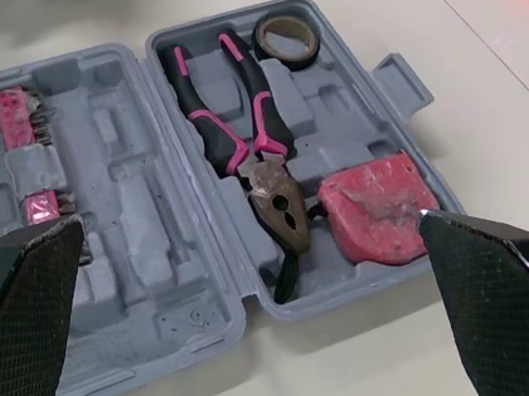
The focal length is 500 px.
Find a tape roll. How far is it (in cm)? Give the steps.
Pixel: (280, 35)
Edges: (253, 43), (319, 43)
Apparent size = 319 - 253 = 66 px
Physical size ≈ 4.3 cm
Distance from the camera = focal length * physical size / apparent size = 500 * 4.3 / 66 = 32.6 cm
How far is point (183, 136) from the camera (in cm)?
28.2
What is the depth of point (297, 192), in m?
0.264
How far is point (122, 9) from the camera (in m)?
0.356
